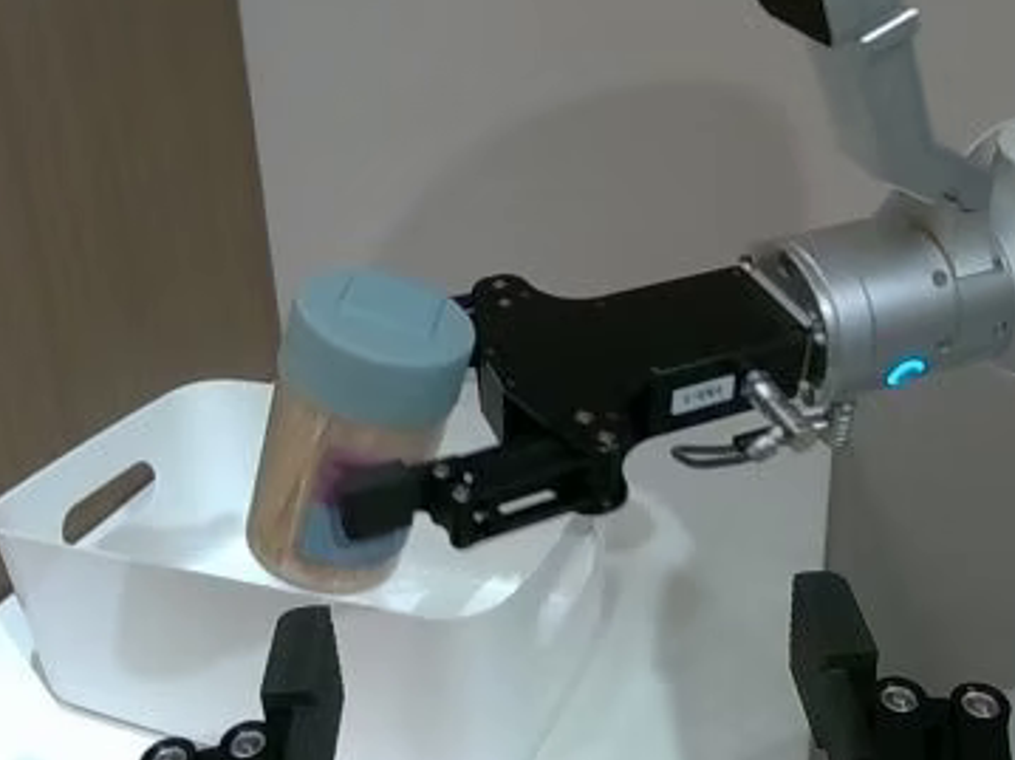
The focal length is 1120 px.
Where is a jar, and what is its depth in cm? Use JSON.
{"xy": [374, 360], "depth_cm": 28.7}
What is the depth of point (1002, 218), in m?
0.359
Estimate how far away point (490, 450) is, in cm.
30.1
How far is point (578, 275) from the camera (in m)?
0.895
